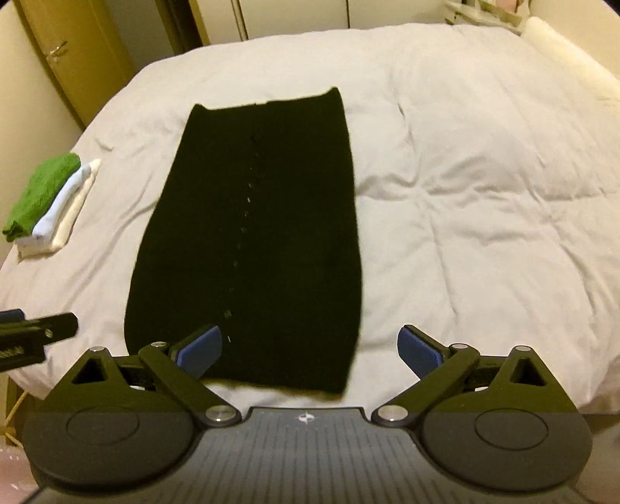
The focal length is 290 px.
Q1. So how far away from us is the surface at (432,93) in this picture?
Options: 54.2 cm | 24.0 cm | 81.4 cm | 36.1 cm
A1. 54.2 cm

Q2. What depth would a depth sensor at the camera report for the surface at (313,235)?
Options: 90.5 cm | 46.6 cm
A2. 46.6 cm

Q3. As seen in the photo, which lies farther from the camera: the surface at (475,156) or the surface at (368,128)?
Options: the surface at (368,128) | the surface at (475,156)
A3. the surface at (368,128)

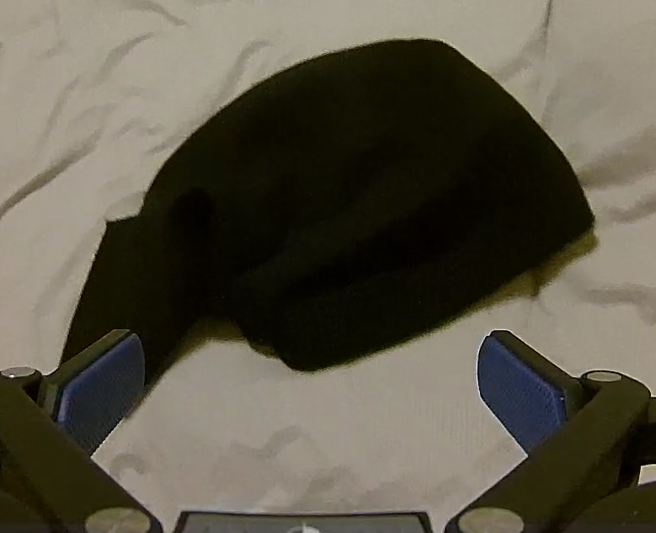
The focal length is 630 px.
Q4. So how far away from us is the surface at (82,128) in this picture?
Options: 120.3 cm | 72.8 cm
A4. 72.8 cm

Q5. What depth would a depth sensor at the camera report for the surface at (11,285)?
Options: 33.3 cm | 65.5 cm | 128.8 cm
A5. 65.5 cm

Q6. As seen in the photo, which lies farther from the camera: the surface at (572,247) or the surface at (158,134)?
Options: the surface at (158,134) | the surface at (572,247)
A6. the surface at (158,134)

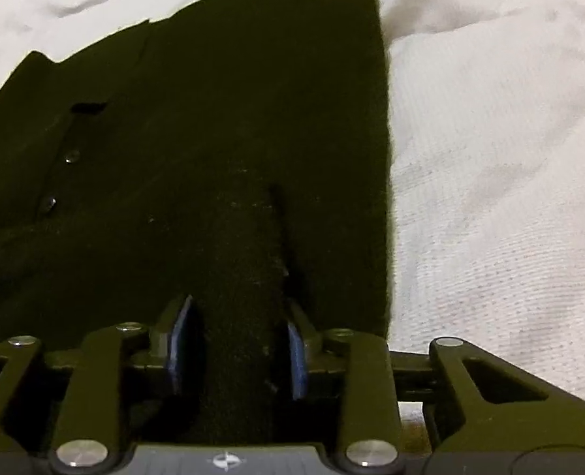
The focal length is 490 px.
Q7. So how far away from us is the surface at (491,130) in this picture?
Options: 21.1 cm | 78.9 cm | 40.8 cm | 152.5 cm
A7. 21.1 cm

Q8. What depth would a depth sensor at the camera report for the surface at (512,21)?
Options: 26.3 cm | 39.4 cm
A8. 26.3 cm

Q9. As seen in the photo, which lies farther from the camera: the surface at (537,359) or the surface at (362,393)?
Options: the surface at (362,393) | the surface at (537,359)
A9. the surface at (537,359)

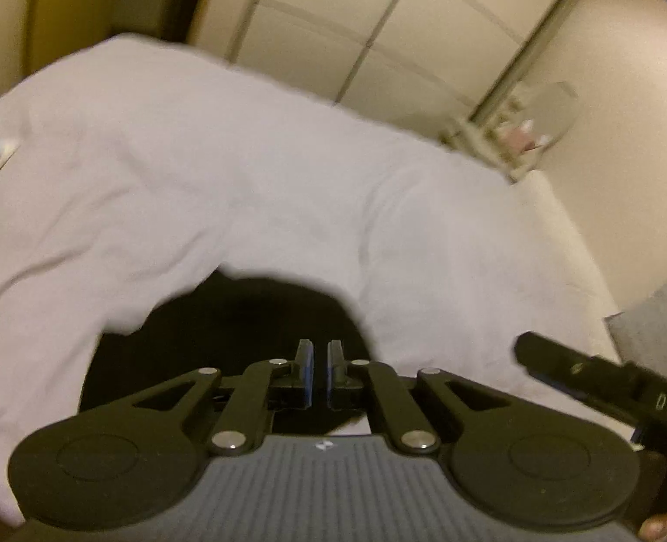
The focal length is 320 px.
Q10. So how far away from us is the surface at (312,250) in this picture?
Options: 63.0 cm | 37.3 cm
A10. 63.0 cm

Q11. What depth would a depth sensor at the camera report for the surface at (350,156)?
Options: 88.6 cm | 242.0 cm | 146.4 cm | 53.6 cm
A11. 88.6 cm

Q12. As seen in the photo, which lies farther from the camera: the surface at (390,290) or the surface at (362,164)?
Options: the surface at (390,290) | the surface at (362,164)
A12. the surface at (362,164)

